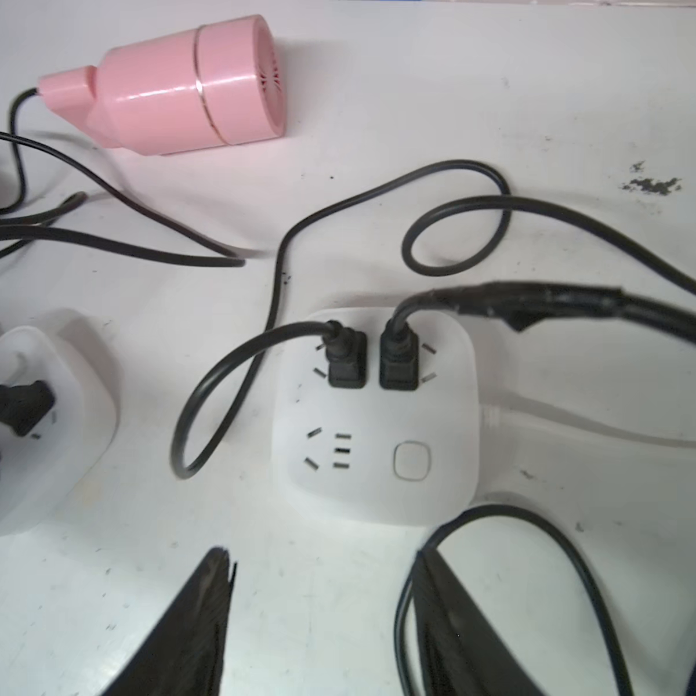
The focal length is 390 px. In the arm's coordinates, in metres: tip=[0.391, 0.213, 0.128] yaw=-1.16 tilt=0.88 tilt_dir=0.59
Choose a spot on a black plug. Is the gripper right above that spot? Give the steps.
Black plug: pixel (399, 344)
Spot straight below the gripper: (371, 542)
Gap right in the picture ≈ 0.021 m
Gap up in the picture ≈ 0.074 m
Picture right, in the arm's axes = (cos(yaw), sin(yaw)) = (cos(-1.16), sin(-1.16)) = (0.399, -0.917)
Picture up, in the arm's axes = (-sin(yaw), cos(yaw)) = (0.917, 0.399)
Move = gap right * picture right + gap up * picture up = 0.021 * (0.399, -0.917) + 0.074 * (0.917, 0.399) = (0.076, 0.010) m
Goal = tip + move = (0.391, 0.213) + (0.076, 0.010) = (0.467, 0.223) m
Distance to move = sqrt(0.076^2 + 0.010^2) = 0.077 m
Lined up (within 0.02 m)? 0.077 >= 0.02, so no
